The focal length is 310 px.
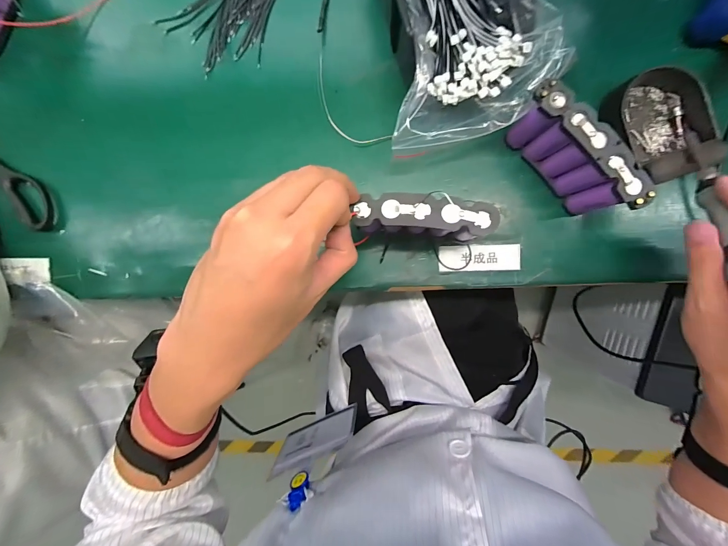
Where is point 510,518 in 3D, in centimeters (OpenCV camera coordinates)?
(11.5, 19.3, 24.8)

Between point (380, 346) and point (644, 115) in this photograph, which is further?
point (380, 346)

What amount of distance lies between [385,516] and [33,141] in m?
0.503

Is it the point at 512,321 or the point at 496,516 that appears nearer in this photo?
the point at 496,516

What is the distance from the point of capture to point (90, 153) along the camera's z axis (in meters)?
0.334

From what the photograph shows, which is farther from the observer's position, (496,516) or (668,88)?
(668,88)

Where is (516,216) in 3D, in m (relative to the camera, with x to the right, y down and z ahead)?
(0.154, -0.057, 0.319)

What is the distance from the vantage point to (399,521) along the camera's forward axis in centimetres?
24.5

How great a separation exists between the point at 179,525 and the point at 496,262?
0.353m

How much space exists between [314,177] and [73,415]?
55.4 cm

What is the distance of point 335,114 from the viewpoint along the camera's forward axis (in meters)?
0.308

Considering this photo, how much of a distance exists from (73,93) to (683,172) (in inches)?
23.35

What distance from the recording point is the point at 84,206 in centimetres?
34.2

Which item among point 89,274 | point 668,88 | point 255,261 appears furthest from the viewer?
point 89,274

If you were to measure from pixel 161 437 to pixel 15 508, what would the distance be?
40.6 centimetres

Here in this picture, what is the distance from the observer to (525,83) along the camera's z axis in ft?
0.846

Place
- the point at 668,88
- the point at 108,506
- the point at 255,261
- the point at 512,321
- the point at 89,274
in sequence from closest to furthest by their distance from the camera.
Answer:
the point at 255,261 < the point at 108,506 < the point at 668,88 < the point at 89,274 < the point at 512,321

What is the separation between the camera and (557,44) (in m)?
0.243

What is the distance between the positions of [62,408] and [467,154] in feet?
2.085

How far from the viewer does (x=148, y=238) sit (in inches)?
13.39

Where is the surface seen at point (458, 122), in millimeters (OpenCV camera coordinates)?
(84, -134, 279)

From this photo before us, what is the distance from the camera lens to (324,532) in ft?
0.779

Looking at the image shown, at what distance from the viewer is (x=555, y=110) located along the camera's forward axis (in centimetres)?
23.8
